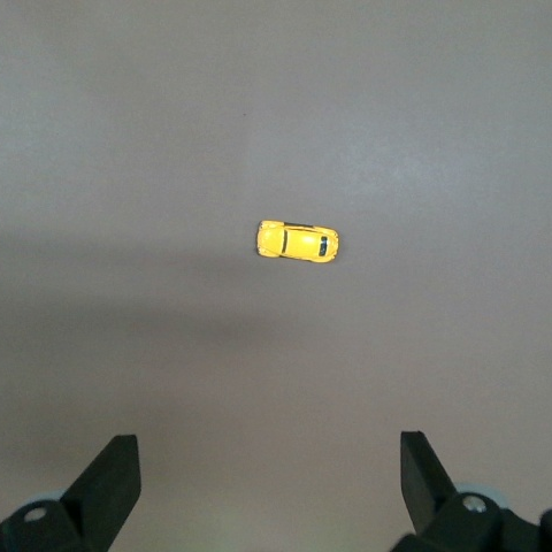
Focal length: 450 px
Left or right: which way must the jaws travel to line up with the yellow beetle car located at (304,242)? The side of the gripper that the yellow beetle car located at (304,242) is on is the right.
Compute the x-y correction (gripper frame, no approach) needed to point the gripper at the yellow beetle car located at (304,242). To line the gripper up with the yellow beetle car located at (304,242) in its own frame, it should move 1.9 centimeters to the right and 5.8 centimeters up.
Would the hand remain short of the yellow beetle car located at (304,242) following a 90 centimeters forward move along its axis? Nope
